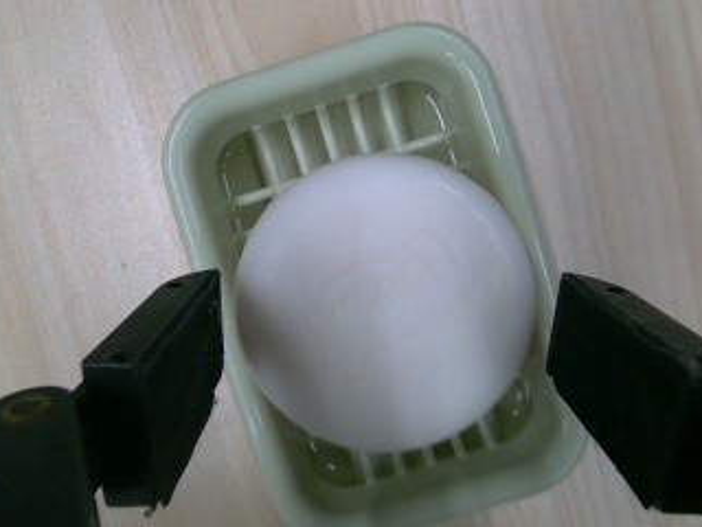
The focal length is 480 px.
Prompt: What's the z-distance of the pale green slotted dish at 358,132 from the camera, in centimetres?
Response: Approx. 13.3 cm

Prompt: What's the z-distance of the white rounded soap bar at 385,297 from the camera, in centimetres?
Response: Approx. 9.7 cm

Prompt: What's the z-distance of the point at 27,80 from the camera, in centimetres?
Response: Approx. 14.8 cm

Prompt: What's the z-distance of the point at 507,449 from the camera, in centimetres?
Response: Approx. 12.8 cm

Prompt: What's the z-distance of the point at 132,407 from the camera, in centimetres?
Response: Approx. 6.0 cm

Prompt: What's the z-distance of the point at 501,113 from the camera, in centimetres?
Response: Approx. 11.6 cm

